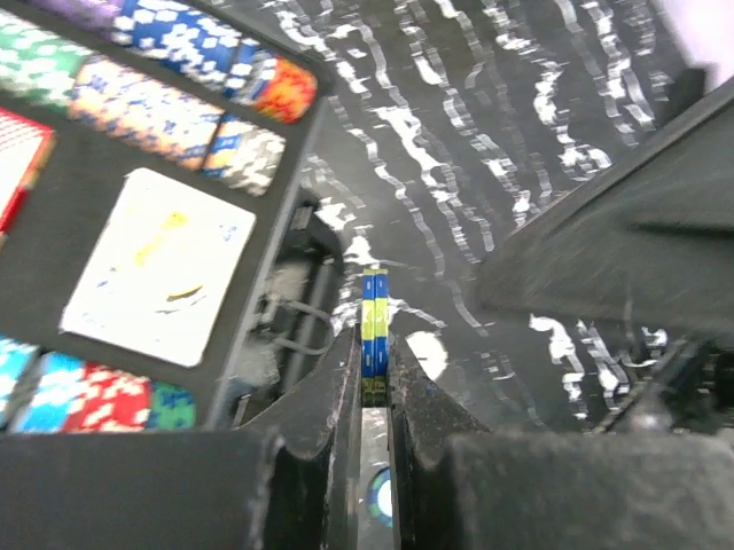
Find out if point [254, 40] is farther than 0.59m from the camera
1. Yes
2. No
2
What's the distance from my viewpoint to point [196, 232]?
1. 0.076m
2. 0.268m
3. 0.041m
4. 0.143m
2
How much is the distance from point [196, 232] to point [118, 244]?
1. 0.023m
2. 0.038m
2
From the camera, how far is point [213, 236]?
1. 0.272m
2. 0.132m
1
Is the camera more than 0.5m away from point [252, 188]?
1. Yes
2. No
2
